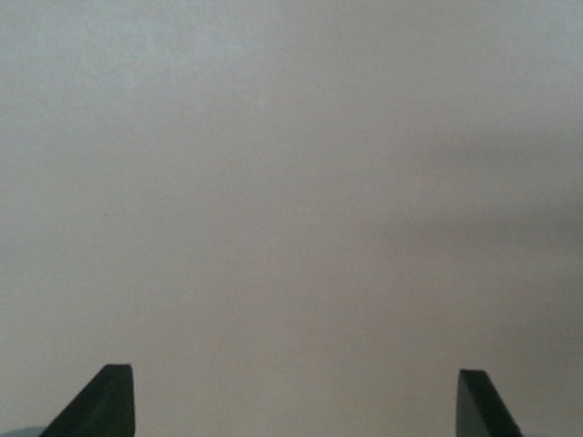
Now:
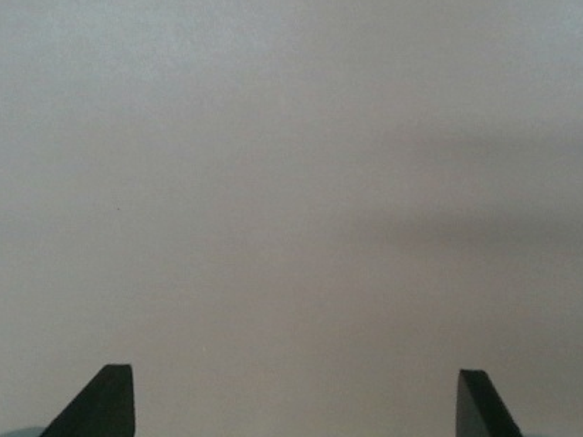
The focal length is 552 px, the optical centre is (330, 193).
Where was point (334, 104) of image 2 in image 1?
[311, 104]
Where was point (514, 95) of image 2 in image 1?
[487, 89]
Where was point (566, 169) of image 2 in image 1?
[542, 159]
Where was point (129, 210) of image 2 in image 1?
[117, 215]
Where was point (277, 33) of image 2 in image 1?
[253, 37]
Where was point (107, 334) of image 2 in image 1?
[100, 337]
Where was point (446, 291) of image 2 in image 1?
[430, 283]
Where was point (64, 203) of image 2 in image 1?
[54, 211]
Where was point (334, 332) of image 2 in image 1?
[322, 328]
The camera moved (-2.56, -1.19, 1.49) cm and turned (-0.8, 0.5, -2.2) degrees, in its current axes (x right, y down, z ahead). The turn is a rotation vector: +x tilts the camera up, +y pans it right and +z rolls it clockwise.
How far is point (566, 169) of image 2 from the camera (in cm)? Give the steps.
In image 1: (542, 159)
Lens distortion: small
Corrected for the turn = (542, 159) rotated by (0.8, -0.5, 2.2) degrees = (538, 159)
Disparity in x = 538 - 566 = -28 px
Pixels from centre = 538 - 330 = 208 px
Depth = (focal length * move right - pixels from centre * move ahead) / disparity = (552 * (-2.56) - 208 * 1.49) / (-28) = (-1413.12 - 309.92) / (-28) = -1723.04 / (-28) = 61.5 cm
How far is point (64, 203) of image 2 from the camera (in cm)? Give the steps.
In image 1: (54, 211)
Lens distortion: small
Corrected for the turn = (54, 211) rotated by (0.8, -0.5, 2.2) degrees = (48, 193)
Disparity in x = 48 - 64 = -16 px
Pixels from centre = 48 - 330 = -282 px
Depth = (focal length * move right - pixels from centre * move ahead) / disparity = (552 * (-2.56) - (-282) * 1.49) / (-16) = (-1413.12 - (-420.18)) / (-16) = -992.94 / (-16) = 62.1 cm
